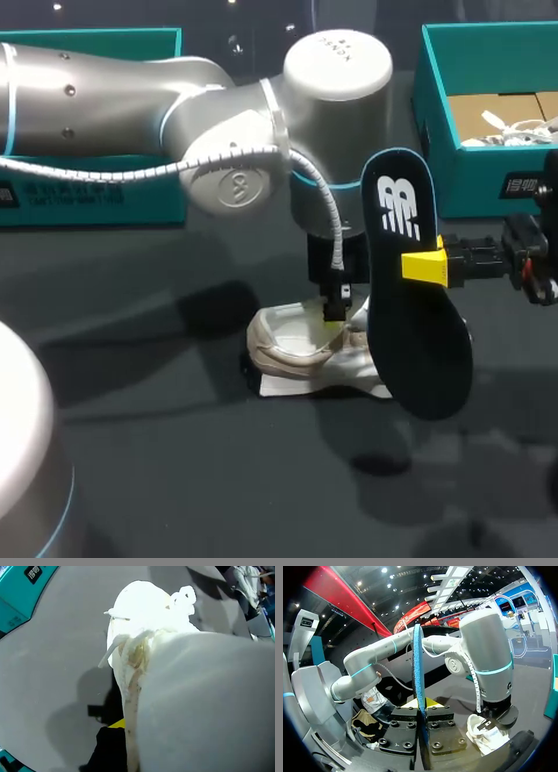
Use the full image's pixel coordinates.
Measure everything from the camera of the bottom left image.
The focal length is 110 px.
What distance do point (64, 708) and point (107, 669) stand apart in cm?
9.1

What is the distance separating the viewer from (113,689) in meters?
0.147

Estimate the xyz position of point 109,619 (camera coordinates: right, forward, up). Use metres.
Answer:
(-0.043, 0.156, 0.076)

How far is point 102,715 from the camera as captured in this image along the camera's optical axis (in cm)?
14.1

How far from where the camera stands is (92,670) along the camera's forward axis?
5.76 inches

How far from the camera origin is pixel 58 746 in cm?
12.4

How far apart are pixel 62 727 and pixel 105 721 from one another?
0.078 meters

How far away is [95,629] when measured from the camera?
153 millimetres

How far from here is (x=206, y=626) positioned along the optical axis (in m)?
0.175

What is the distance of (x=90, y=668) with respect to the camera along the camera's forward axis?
0.146 meters

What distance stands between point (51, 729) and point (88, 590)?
261mm

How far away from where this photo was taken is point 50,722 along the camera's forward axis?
0.128 metres

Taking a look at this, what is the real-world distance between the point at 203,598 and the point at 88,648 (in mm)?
263

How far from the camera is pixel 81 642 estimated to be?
0.148 metres

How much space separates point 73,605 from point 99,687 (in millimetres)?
156

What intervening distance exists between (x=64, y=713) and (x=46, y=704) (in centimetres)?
4.2

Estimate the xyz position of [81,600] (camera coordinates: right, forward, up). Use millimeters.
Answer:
(-101, 155, 125)

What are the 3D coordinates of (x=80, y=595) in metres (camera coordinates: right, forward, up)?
(-0.107, 0.156, 0.142)
